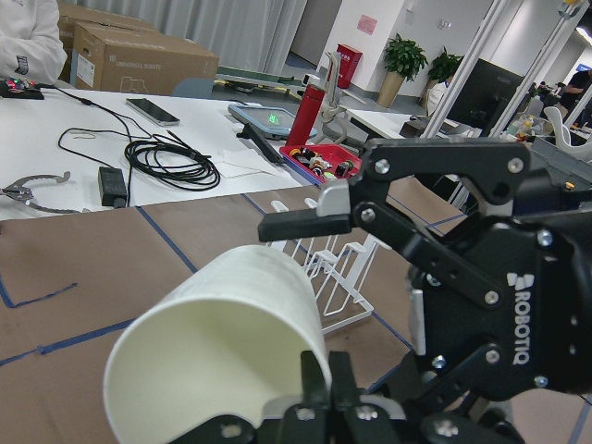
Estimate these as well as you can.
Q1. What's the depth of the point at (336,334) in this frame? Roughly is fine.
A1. 66 centimetres

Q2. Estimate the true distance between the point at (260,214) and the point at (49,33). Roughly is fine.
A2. 109 centimetres

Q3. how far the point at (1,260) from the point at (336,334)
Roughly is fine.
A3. 47 centimetres

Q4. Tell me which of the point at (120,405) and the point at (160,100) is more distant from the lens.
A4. The point at (160,100)

